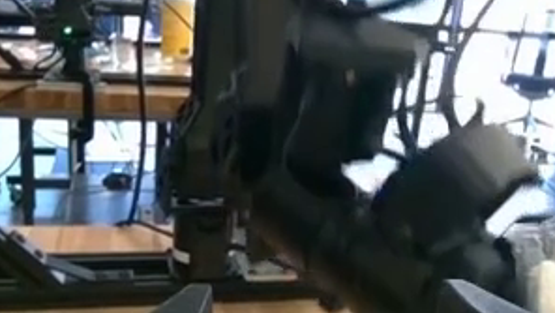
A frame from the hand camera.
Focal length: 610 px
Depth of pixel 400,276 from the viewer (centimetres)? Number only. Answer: 22.9
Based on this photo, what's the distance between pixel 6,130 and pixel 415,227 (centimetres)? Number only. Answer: 243.7
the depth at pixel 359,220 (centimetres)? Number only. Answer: 25.2
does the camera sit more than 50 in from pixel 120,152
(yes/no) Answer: yes
